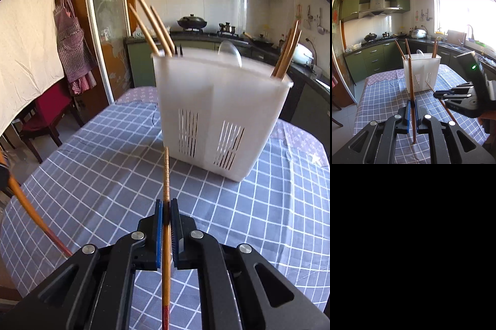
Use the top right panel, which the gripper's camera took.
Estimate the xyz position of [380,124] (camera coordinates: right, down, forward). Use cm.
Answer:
(-3.6, 4.6, 6.9)

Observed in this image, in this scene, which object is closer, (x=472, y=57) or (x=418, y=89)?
(x=472, y=57)

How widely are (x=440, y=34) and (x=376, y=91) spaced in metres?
1.61

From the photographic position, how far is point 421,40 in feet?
3.95

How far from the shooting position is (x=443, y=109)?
0.28 metres

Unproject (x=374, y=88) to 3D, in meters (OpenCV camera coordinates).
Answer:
(-0.212, 0.034, 0.376)

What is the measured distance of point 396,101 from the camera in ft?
1.01

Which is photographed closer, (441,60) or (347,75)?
(441,60)

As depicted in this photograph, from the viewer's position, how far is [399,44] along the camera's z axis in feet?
5.46

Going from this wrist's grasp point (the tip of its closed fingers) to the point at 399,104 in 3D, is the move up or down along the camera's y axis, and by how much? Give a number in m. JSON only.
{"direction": "down", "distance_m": 0.054}

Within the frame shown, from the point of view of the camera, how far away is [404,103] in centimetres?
30.4

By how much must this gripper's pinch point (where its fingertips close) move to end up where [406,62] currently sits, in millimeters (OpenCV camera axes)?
(-22, -100, 123)

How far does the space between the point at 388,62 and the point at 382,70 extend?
0.791 feet

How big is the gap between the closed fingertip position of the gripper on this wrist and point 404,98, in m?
0.20

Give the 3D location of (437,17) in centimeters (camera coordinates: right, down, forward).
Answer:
(52.6, -140.8, 122.1)

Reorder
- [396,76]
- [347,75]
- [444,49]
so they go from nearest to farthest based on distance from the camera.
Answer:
[396,76], [444,49], [347,75]

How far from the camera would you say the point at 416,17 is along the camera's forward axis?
1.49m

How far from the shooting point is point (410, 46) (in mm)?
1380

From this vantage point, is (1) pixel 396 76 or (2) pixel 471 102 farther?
(1) pixel 396 76

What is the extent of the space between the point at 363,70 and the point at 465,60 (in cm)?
182.1

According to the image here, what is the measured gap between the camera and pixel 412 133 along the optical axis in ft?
0.68

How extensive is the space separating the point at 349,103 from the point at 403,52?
157.0cm

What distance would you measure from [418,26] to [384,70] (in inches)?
55.69

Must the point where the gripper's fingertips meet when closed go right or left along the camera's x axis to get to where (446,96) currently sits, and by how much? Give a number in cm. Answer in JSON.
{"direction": "right", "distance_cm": 7.8}

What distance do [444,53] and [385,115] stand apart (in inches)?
36.47

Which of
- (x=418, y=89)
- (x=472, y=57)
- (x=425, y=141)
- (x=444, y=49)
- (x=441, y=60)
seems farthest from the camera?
(x=441, y=60)

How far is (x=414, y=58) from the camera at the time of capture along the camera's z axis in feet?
1.01
